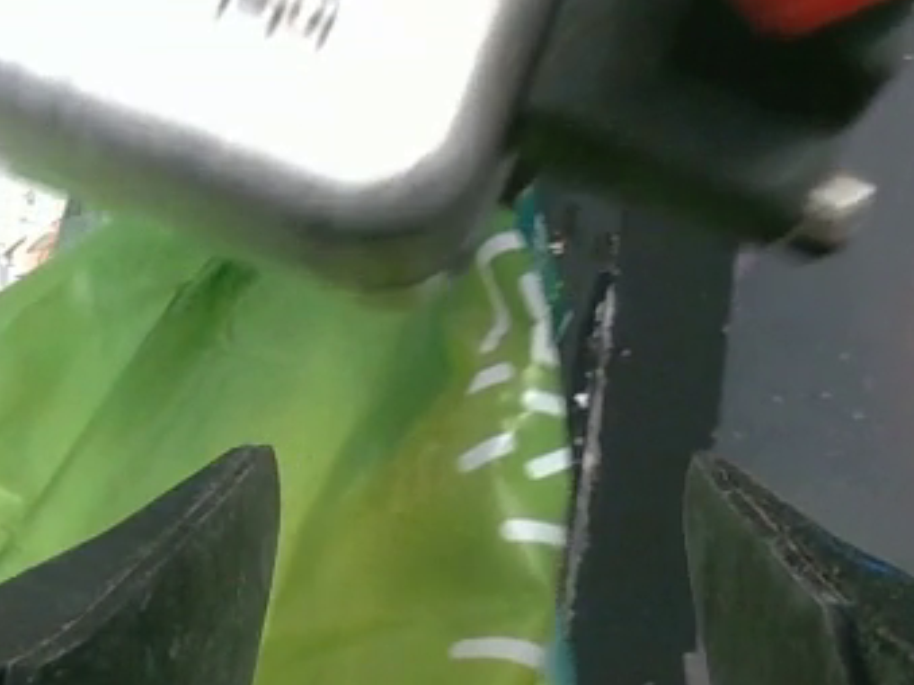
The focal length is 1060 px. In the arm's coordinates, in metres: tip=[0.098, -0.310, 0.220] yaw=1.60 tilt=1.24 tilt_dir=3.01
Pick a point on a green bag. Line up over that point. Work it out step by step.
Green bag: pixel (144, 354)
Spot straight below the gripper: (433, 500)
Error right in the picture ≈ -0.042 m
Error up in the picture ≈ 0.029 m
Picture right, in the arm's axes = (cos(yaw), sin(yaw)) = (cos(1.60), sin(1.60)) = (-0.029, 1.000)
Picture up, in the arm's axes = (-sin(yaw), cos(yaw)) = (-1.000, -0.029)
Move = error right × picture right + error up × picture up = -0.042 × (-0.029, 1.000) + 0.029 × (-1.000, -0.029) = (-0.028, -0.043) m
New position = tip + move = (0.098, -0.310) + (-0.028, -0.043) = (0.070, -0.353) m
Length of the move = √((-0.028)² + (-0.043)²) = 0.051 m
Lined up already (within 0.02 m)? 0.051 ≥ 0.02, so no
